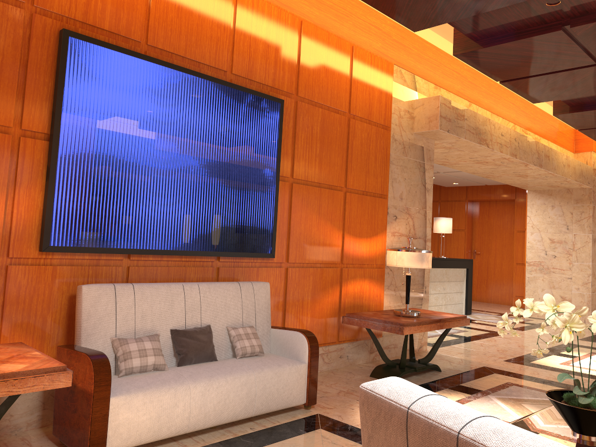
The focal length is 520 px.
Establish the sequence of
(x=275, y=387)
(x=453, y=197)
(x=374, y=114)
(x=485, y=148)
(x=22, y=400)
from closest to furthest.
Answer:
1. (x=22, y=400)
2. (x=275, y=387)
3. (x=374, y=114)
4. (x=485, y=148)
5. (x=453, y=197)

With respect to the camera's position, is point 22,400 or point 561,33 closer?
point 22,400

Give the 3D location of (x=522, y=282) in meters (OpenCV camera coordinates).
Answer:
(5.48, 1.43, 12.80)

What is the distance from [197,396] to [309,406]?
1.06 m

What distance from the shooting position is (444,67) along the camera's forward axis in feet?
23.0

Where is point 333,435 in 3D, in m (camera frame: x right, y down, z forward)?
(0.24, 1.42, 3.57)

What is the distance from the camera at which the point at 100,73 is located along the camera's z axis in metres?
3.53

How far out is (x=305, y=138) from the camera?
5.05 meters

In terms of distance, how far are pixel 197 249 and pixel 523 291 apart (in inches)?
425

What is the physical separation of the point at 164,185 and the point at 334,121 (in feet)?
7.04

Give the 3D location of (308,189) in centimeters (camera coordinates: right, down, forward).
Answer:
(10, -34, 509)

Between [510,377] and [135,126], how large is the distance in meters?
4.49

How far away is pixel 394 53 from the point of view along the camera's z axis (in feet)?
20.2

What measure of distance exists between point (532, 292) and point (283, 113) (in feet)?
28.7

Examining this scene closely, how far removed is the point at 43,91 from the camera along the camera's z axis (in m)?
3.32

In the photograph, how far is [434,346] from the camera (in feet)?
18.1

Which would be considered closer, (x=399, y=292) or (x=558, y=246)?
(x=399, y=292)

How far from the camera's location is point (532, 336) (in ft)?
27.8

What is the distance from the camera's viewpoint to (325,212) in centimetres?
527

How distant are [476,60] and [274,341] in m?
3.53

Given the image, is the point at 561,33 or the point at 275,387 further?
the point at 561,33

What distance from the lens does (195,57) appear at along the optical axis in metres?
4.14

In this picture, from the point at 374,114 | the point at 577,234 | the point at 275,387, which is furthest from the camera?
the point at 577,234
